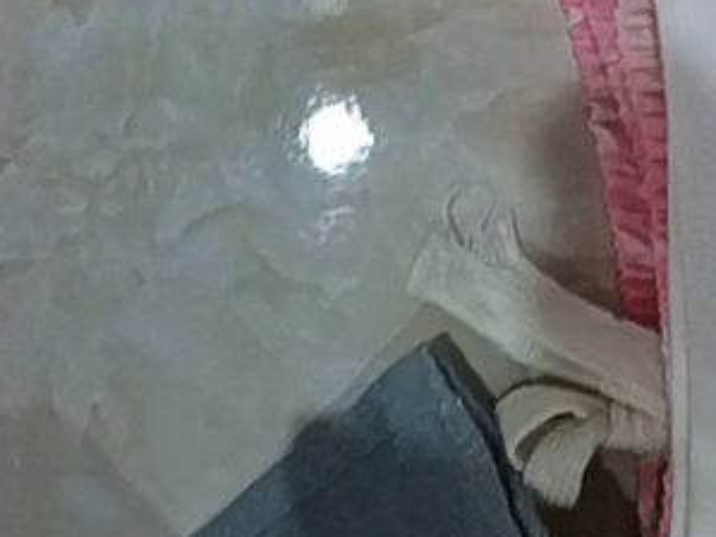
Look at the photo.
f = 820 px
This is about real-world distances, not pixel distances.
Please give distance of point (147,200) from point (621,171).
around 0.108 m
How far away does point (657,291) sit from the point where this was shot?
around 0.154 m
What depth would a depth sensor at the camera report for point (621,171)?
around 0.168 m
Order point (676,178) and point (140,463) by distance to the camera: which is closest?
point (676,178)
Point (549,384) from point (111,118), distance?
around 0.119 m
what depth is point (147,200) at
around 0.189 m
distance camera point (111,118)
around 0.188 m
